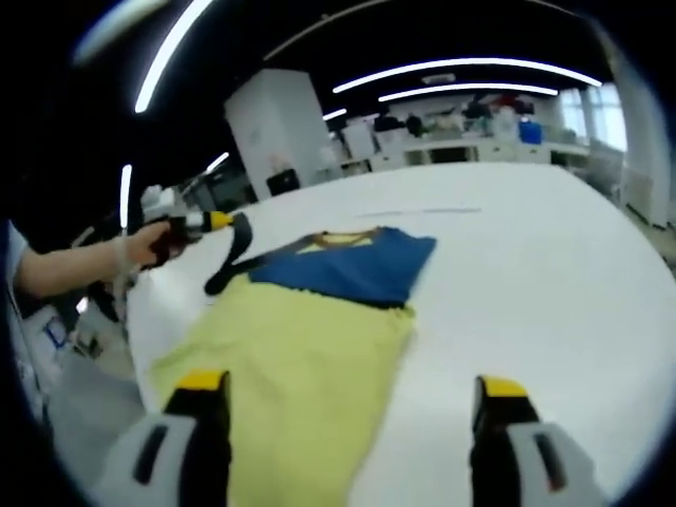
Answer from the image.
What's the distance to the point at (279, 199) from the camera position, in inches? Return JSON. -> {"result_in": 49.0}
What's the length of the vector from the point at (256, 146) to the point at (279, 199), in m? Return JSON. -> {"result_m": 2.087}
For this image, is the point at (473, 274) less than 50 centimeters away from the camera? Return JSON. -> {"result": true}
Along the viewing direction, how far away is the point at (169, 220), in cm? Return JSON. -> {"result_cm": 29.7}
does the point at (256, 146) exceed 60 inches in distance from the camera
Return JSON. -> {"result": true}
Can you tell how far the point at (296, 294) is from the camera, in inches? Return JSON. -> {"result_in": 12.2}
